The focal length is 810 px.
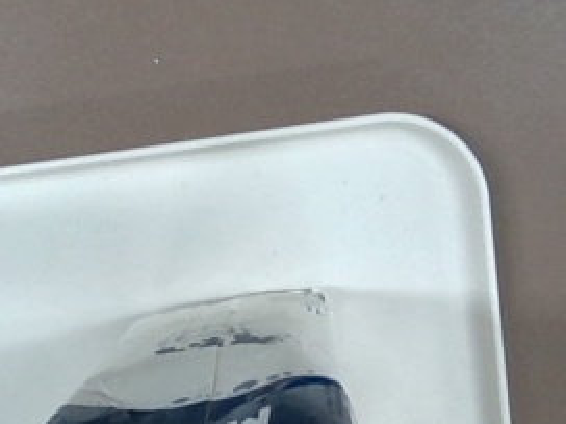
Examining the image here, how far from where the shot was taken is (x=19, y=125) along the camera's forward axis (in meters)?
0.30

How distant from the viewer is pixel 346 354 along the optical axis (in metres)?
0.30

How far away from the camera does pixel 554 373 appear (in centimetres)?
30.6

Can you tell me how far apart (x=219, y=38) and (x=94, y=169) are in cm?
6.7

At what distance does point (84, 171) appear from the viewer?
300 mm

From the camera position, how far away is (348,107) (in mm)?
297

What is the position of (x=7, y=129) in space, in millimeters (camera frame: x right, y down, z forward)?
(-106, -31, 304)

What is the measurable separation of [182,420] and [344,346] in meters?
0.14

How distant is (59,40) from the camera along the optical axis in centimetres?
29.9

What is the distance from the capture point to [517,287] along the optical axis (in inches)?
11.93

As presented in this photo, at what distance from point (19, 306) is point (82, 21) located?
0.11 meters

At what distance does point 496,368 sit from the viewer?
30.1cm

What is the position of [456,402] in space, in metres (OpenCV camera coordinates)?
(0.065, 0.071, 0.303)

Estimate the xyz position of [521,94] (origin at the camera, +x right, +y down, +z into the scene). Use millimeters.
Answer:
(85, -42, 293)

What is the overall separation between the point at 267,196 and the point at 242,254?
2.4cm

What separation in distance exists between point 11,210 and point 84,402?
5.51 inches

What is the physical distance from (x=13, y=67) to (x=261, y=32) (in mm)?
95

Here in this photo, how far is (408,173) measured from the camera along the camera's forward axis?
293 millimetres
